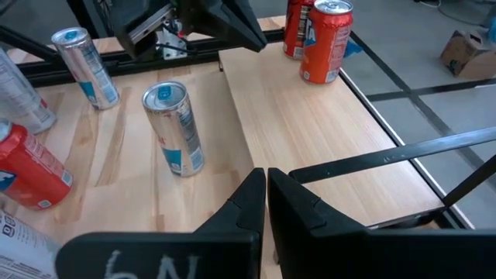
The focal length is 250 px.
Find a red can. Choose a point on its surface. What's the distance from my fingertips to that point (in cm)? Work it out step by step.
Where the fingertips would meet: at (270, 180), depth ~ 10.9 cm
Red can: at (329, 22), depth ~ 35.0 cm
Ahead = object depth - fingertip depth = 35.0 - 10.9 = 24.1 cm
Right of the fingertips ~ 10.6 cm
Down from the fingertips ~ -18.0 cm
Straight-line distance = sqrt(ahead**2 + right**2 + down**2) = sqrt(24.1**2 + 10.6**2 + (-18.0)**2) = 31.9 cm
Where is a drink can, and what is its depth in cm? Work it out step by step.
Position in the image: (166, 99)
Edges: (157, 135), (194, 121)
Size in pixels = sqrt((194 - 157)**2 + (135 - 121)**2) = 40 px
Physical size ~ 4.6 cm
Depth = focal length * physical size / size in pixels = 250 * 4.6 / 40 = 28.8 cm
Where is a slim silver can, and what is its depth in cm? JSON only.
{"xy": [25, 109], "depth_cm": 39.5}
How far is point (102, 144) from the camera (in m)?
0.41
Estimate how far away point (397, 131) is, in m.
1.52
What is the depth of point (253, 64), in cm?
47.9
